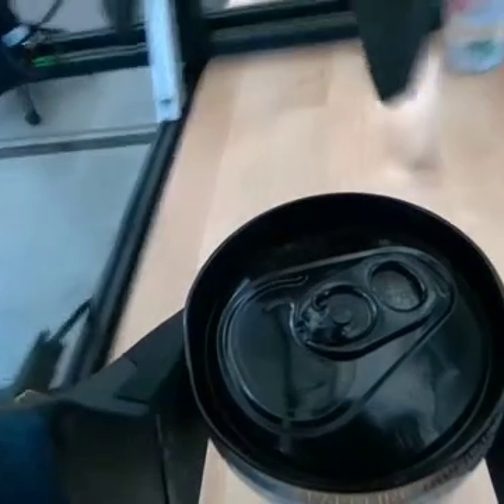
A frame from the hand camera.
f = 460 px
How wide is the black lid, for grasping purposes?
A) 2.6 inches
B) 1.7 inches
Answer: B
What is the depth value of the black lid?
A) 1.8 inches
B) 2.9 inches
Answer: B
